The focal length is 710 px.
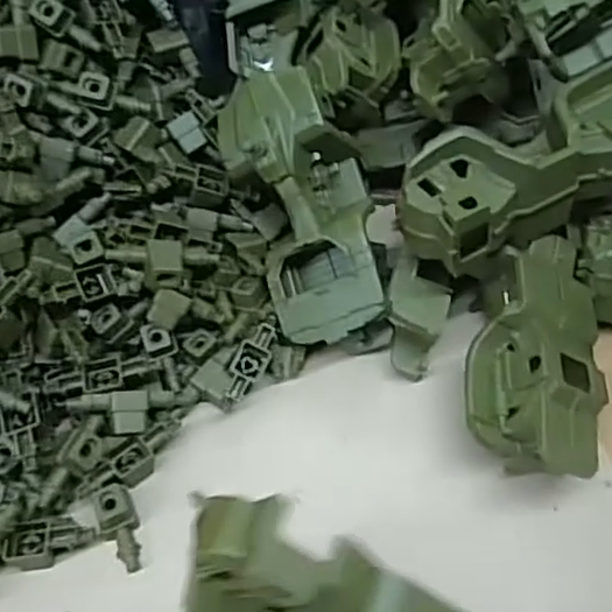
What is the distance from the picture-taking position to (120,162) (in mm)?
474

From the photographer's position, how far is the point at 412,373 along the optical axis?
466 mm

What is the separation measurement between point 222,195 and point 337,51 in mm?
129

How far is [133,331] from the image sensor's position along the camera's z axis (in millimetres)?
460

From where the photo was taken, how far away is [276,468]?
17.25 inches

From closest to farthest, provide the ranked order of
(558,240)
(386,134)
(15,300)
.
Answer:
(15,300) < (558,240) < (386,134)

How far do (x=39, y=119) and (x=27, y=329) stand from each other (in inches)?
5.43

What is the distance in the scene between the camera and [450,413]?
449mm

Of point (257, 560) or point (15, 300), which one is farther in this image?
point (15, 300)

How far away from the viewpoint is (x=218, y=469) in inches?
17.32

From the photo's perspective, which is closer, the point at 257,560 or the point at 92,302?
the point at 257,560

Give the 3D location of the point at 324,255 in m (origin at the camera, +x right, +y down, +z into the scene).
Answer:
(0.013, -0.034, 0.475)

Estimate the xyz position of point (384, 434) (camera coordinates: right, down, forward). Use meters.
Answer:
(0.049, 0.080, 0.447)

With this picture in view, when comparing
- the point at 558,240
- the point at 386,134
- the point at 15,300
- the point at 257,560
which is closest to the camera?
the point at 257,560

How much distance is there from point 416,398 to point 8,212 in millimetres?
277

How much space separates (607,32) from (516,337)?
0.198 metres

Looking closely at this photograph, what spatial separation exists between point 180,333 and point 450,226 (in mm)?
191

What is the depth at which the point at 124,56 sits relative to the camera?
46.9cm

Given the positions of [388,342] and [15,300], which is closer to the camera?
[15,300]

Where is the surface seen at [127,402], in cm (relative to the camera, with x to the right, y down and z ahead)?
(-10.5, 5.7, 43.0)

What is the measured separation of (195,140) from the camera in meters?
0.500

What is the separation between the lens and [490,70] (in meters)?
0.463

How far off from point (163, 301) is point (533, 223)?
0.765 ft
